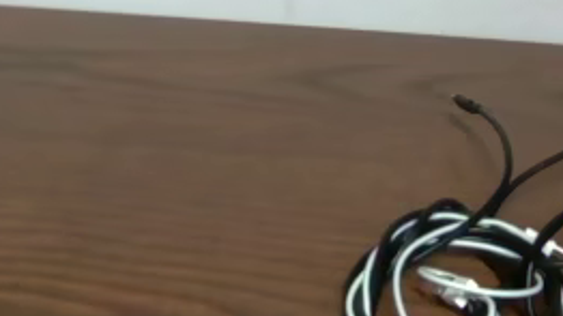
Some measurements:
The camera's distance to the point at (551, 54) comes out to 56.7 cm.
The point at (183, 26) has a depth from the camera of 60.7 cm.
The distance between the lens and the point at (529, 200) is 40.3 cm.
Between the point at (557, 151) and the point at (59, 254), the distance is 30.9 cm.
Between the point at (529, 200) and the point at (551, 54), the distance is 21.5 cm.
Of the point at (557, 151) and the point at (59, 254), the one nearer the lens is the point at (59, 254).
As far as I can tell, the point at (192, 61) is 55.4 cm from the camera.
From the point at (413, 74) to the point at (192, 61) it is 17.2 cm.
